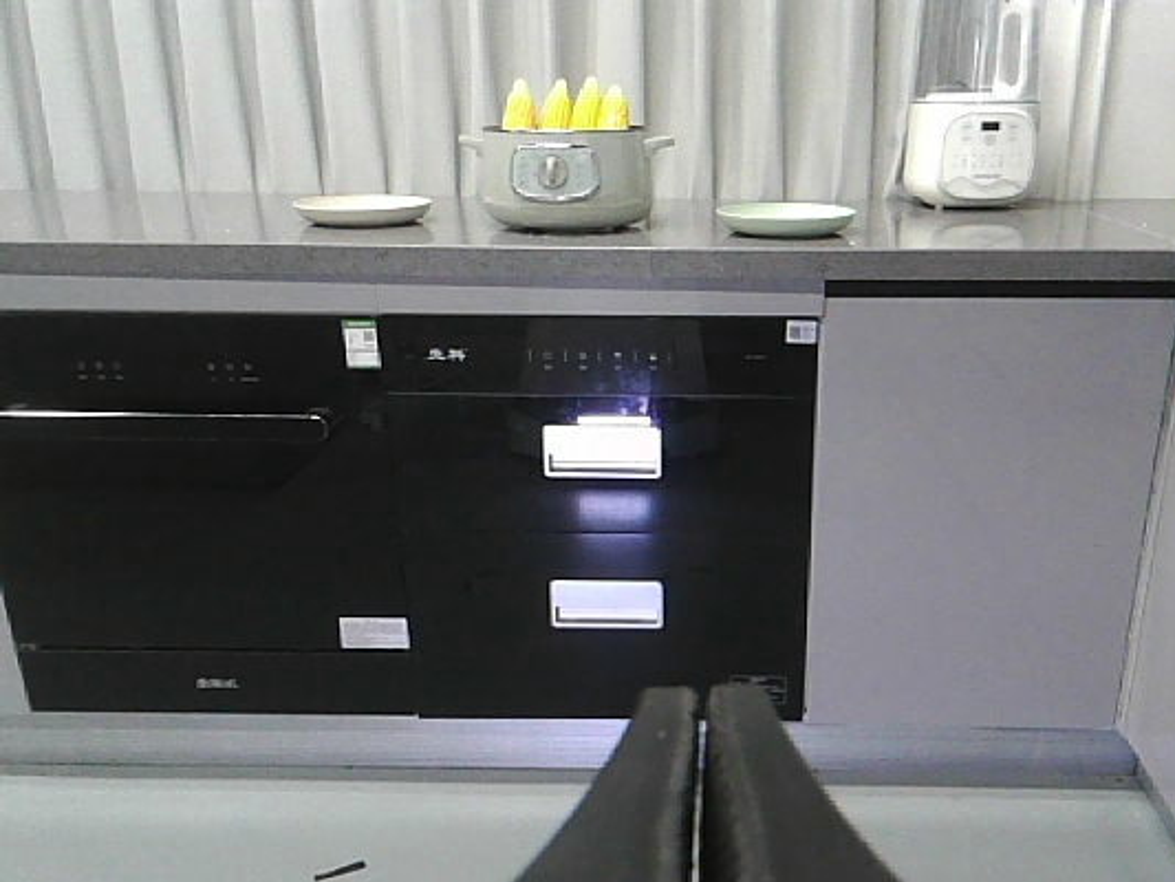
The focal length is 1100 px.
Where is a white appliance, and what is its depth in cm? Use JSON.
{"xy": [973, 120], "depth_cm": 174.4}
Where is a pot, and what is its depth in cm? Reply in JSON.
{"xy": [545, 177], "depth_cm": 146.6}
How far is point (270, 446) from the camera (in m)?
1.525
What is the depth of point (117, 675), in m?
1.672
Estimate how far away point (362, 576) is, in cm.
160.2
